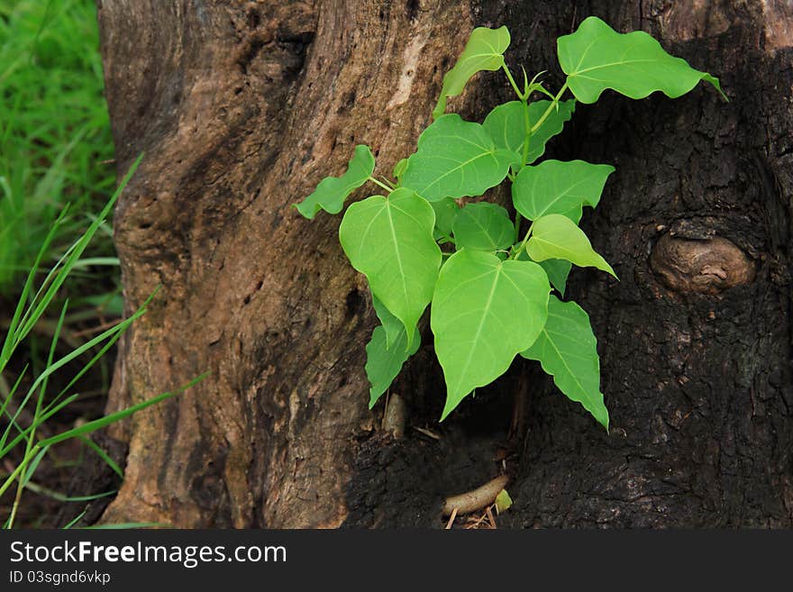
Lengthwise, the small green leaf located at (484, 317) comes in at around 0.07 m.
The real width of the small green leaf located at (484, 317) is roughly 0.05 m.
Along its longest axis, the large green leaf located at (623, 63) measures 0.07 m.
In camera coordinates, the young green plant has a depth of 0.57 m.
